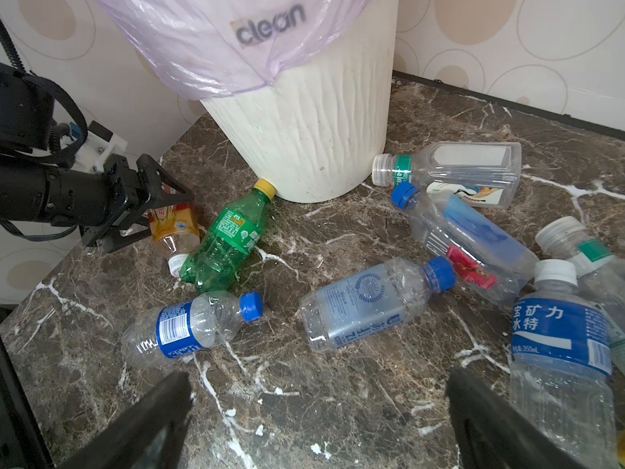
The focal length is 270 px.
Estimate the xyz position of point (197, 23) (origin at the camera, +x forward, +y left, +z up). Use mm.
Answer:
(176, 76, 131)

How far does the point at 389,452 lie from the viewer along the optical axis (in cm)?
25.5

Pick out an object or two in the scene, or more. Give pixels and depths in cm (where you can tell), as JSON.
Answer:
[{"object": "blue-capped clear bottle", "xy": [371, 303]}, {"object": "amber bottle", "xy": [175, 231], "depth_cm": 36.7}]

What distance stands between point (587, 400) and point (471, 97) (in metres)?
0.38

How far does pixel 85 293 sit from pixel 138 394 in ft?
0.63

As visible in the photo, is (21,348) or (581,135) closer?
(581,135)

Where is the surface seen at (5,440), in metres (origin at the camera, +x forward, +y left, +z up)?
(0.341, 0.380, -0.238)

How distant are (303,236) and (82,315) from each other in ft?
1.16

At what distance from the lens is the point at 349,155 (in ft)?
1.05

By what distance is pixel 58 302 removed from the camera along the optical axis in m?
0.43

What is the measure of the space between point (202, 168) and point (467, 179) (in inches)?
16.44

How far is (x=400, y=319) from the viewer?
26.2 cm

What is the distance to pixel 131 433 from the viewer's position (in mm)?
69

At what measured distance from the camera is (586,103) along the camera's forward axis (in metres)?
0.36

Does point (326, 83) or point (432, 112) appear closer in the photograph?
point (326, 83)

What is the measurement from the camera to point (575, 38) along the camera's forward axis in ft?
1.05

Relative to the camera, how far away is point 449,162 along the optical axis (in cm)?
30.5

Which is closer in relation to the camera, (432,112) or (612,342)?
(612,342)
